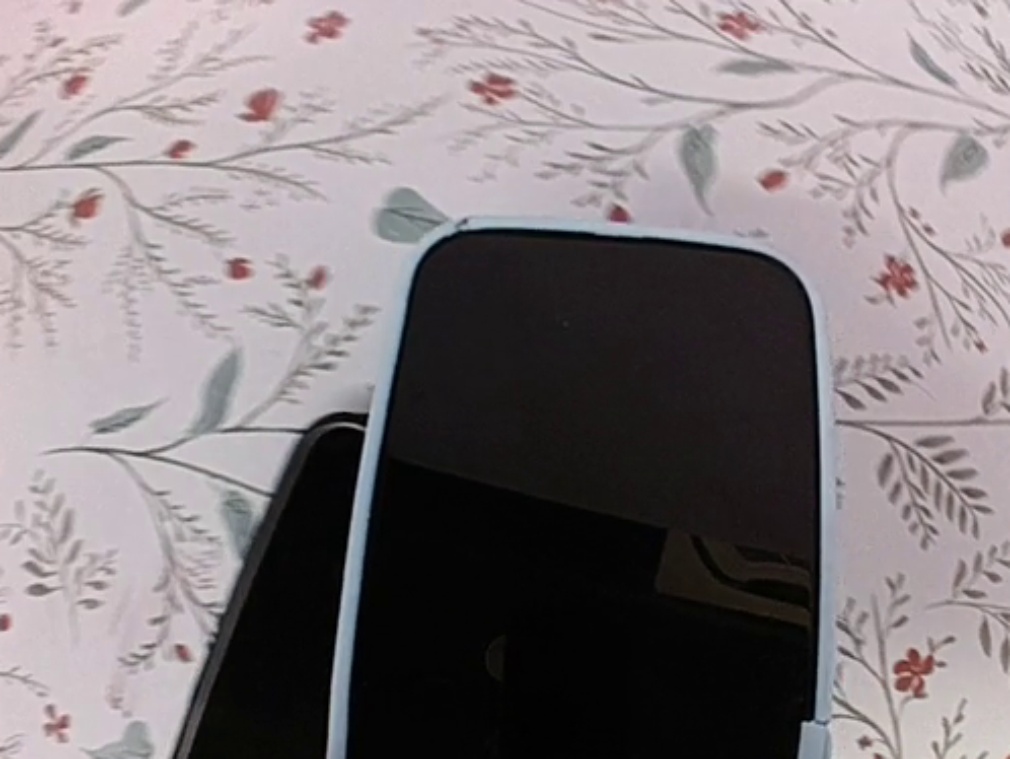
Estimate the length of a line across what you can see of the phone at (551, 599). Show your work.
Actual size ≈ 7.2 cm
Edge pixels: (344, 588), (830, 614)
Apparent size = √((830 − 344)² + (614 − 588)²) = 487 px
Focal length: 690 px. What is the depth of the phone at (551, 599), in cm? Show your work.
Depth = focal length × actual size ÷ apparent size = 690 × 7.2 ÷ 487 = 10.2 cm
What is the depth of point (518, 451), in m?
0.103
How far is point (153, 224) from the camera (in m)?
0.192
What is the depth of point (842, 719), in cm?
16.4
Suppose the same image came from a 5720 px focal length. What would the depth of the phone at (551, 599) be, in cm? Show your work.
Depth = focal length × actual size ÷ apparent size = 5720 × 7.2 ÷ 487 = 84.6 cm
